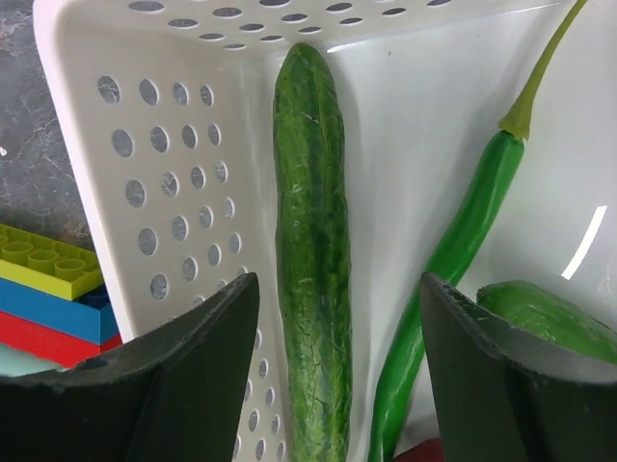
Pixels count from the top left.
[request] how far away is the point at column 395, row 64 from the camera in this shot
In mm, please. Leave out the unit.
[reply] 156
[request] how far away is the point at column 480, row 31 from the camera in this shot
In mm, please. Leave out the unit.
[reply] 144
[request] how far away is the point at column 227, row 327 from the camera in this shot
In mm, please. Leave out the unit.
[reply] 109
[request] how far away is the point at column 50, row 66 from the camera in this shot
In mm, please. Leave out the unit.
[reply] 108
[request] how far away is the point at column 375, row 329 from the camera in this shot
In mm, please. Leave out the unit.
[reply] 188
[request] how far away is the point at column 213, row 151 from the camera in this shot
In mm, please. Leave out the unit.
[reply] 165
